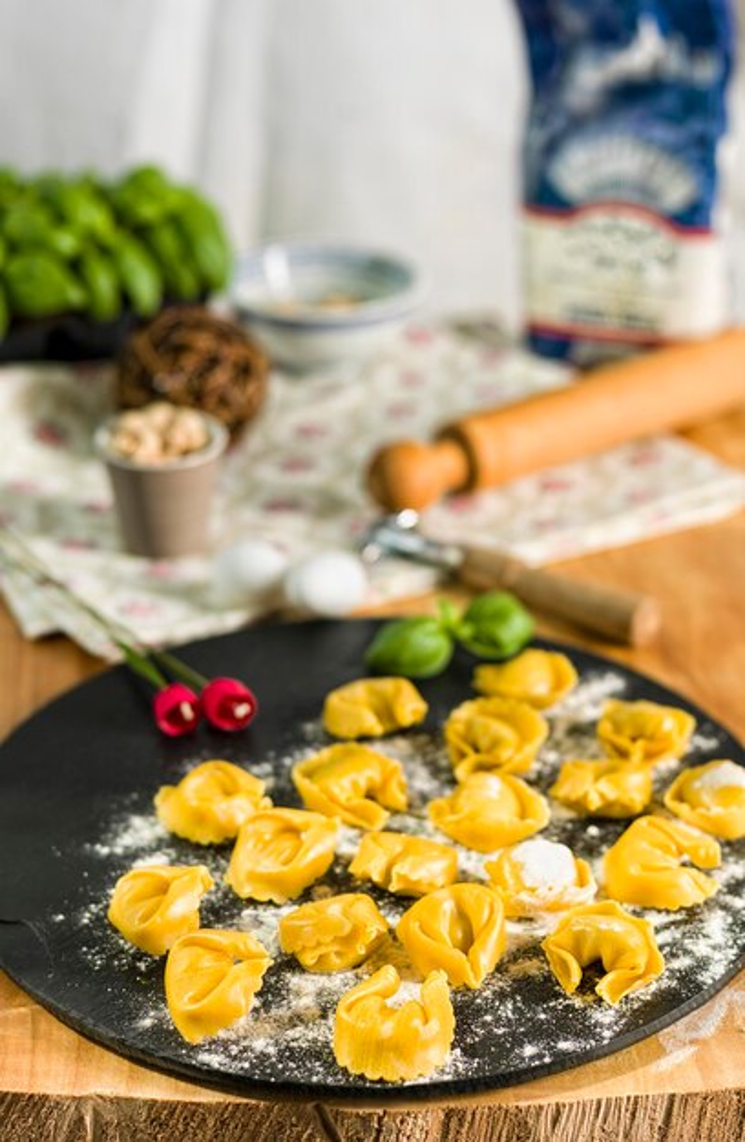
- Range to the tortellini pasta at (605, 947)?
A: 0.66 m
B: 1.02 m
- B
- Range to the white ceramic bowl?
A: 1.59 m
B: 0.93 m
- A
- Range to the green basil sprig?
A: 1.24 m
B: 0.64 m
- A
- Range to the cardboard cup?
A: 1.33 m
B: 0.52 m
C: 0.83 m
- A
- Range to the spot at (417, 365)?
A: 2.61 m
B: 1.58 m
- B
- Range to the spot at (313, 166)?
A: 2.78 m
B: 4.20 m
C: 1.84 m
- C
